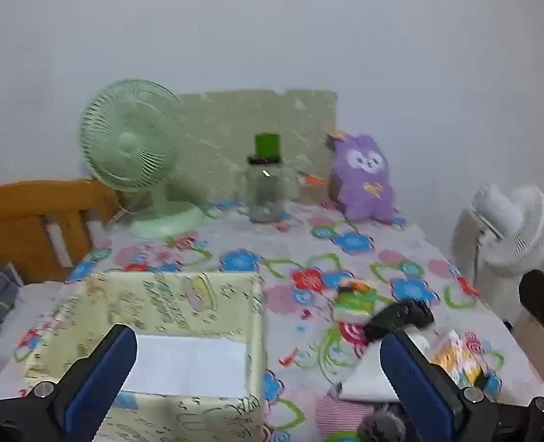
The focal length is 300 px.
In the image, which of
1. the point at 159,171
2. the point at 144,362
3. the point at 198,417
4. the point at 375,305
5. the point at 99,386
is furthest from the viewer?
the point at 159,171

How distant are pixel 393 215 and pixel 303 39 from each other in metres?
0.456

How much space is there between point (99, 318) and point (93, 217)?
1.814ft

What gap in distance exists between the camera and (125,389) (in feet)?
0.796

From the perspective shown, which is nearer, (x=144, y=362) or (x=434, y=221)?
(x=144, y=362)

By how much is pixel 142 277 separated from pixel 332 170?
0.514 m

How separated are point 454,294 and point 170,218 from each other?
0.561 metres

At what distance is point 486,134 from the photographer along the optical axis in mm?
704

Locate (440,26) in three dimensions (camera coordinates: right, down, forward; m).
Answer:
(0.460, -0.536, 0.575)

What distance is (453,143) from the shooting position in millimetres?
715

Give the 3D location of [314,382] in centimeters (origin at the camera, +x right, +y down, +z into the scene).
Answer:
(4.5, 16.4, 26.9)

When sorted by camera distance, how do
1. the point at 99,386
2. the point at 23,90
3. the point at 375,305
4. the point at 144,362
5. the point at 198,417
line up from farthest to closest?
the point at 23,90 → the point at 375,305 → the point at 144,362 → the point at 198,417 → the point at 99,386

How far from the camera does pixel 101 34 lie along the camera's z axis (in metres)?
0.537

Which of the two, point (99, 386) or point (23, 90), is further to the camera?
point (23, 90)

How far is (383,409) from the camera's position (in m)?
0.212

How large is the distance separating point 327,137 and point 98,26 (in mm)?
651

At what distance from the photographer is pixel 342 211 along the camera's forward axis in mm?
675

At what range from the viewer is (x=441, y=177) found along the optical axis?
0.755 meters

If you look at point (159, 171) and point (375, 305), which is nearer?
point (375, 305)

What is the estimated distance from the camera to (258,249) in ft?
1.725

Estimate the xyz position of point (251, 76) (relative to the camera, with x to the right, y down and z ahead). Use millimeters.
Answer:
(-44, -336, 629)

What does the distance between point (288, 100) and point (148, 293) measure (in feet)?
1.784

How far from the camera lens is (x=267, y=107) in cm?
66.1
